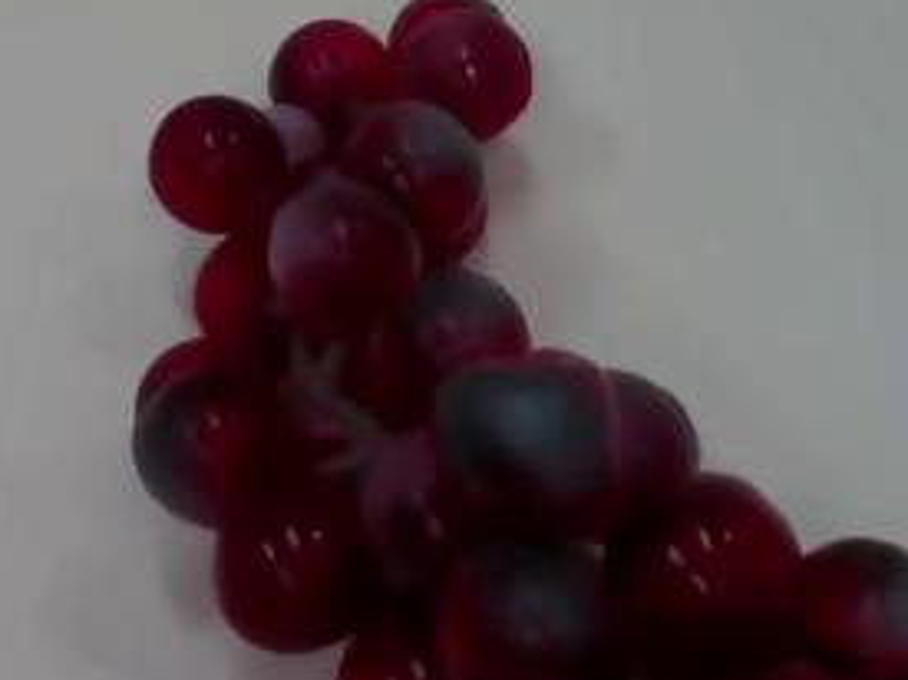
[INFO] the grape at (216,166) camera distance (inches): 10.4
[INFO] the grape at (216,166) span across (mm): 18
